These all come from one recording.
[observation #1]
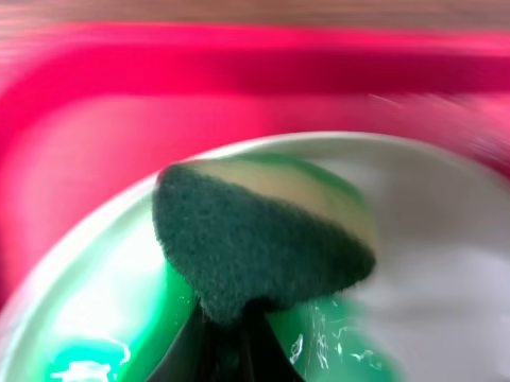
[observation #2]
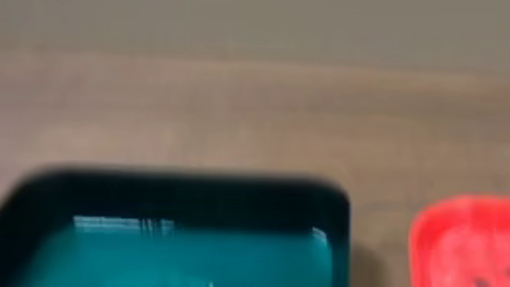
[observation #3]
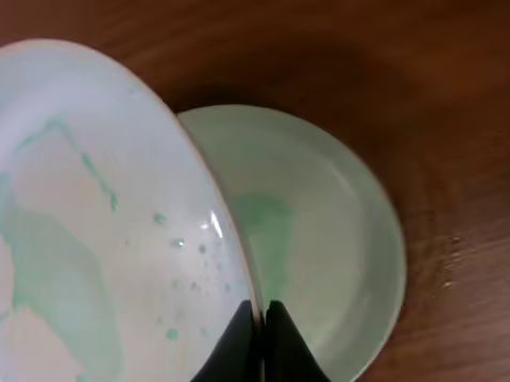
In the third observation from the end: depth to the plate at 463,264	123 millimeters.
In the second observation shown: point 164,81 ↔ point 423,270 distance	325 millimeters.
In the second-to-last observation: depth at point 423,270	351 millimeters.
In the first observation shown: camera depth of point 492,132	122 millimeters.
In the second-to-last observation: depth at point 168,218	397 millimeters.
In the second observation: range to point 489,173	451 millimeters.
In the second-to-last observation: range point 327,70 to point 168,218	271 millimeters.
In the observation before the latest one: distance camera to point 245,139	501 millimeters.
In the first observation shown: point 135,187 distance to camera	101 millimeters.
